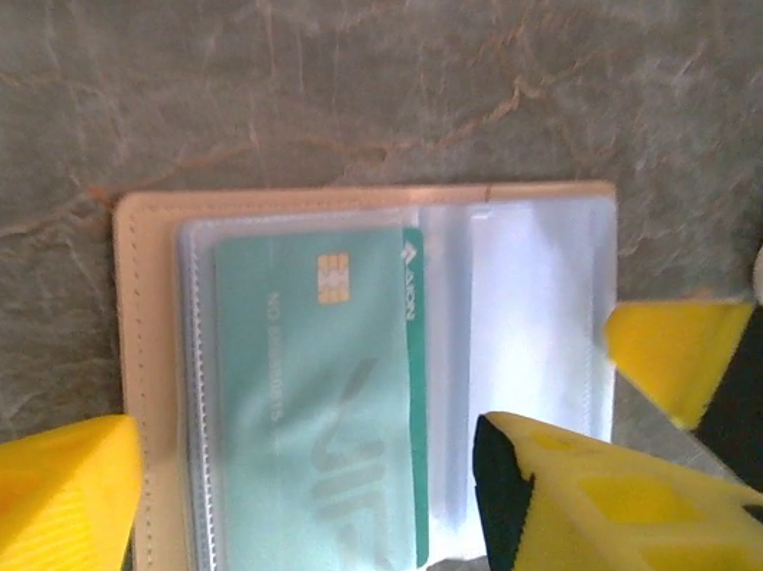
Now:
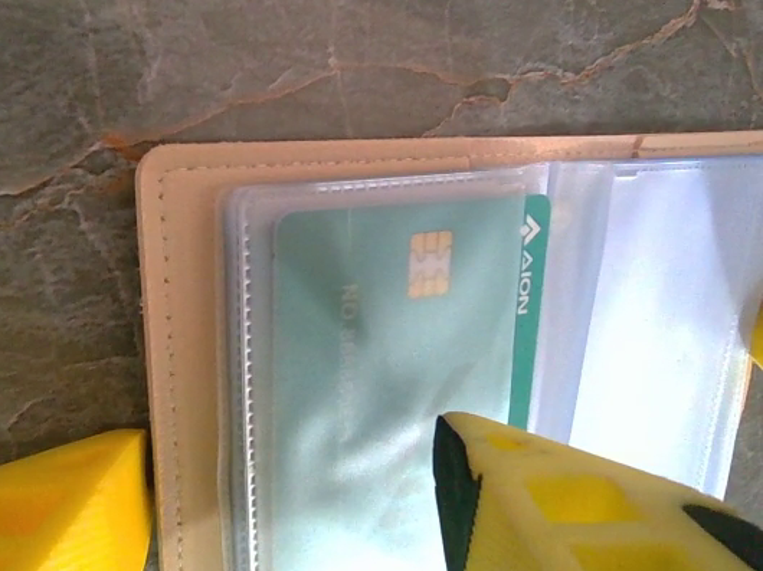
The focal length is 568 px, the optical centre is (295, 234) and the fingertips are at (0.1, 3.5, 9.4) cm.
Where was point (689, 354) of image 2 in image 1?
[557, 356]
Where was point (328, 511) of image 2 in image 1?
[269, 475]
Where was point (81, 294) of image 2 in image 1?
[70, 308]
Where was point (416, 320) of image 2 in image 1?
[327, 321]
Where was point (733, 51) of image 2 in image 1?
[550, 126]
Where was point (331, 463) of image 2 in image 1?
[268, 436]
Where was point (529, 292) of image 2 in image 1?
[414, 302]
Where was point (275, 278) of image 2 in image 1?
[217, 287]
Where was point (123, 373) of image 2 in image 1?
[101, 372]
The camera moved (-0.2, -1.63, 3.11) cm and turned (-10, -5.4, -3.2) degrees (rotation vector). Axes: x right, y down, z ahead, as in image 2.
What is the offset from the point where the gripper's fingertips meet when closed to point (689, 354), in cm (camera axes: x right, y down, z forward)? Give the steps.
Same point in image 1: (557, 356)
Lens distortion: small
With the camera's turn undone = (557, 356) rotated by (10, 5.4, 3.2) degrees = (613, 275)
Parallax in y = 275 - 354 = -79 px
Pixels from centre = 275 - 234 = 41 px
Depth = (focal length * move down - pixels from centre * move ahead) / parallax = (568 * (-1.63) - 41 * 3.11) / (-79) = (-925.84 - 127.51) / (-79) = -1053.35 / (-79) = 13.3 cm
Right of the camera: about 9.4 cm
Down from the camera: about 2.9 cm
Offset = (right, down, depth) - fingertips = (9.4, 2.9, 13.3) - (0.1, 3.5, 9.4) = (9.3, -0.6, 3.9) cm
If I closed now, would that point be between the fingertips? no
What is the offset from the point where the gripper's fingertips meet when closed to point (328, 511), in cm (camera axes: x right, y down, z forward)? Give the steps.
Same point in image 1: (269, 475)
Lens distortion: small
With the camera's turn undone = (269, 475) rotated by (10, 5.4, 3.2) degrees = (313, 365)
Parallax in y = 365 - 511 = -146 px
Pixels from centre = 365 - 234 = 131 px
Depth = (focal length * move down - pixels from centre * move ahead) / parallax = (568 * (-1.63) - 131 * 3.11) / (-146) = (-925.84 - 407.41) / (-146) = -1333.25 / (-146) = 9.1 cm
Right of the camera = (x - centre x) * depth / focal length = (328 - 295) * 9.1 / 568 = 0.5 cm
Down from the camera = (y - centre y) * depth / focal length = (511 - 234) * 9.1 / 568 = 4.4 cm
Offset = (right, down, depth) - fingertips = (0.5, 4.4, 9.1) - (0.1, 3.5, 9.4) = (0.4, 0.9, -0.3) cm
If I closed now, would that point be between the fingertips? yes
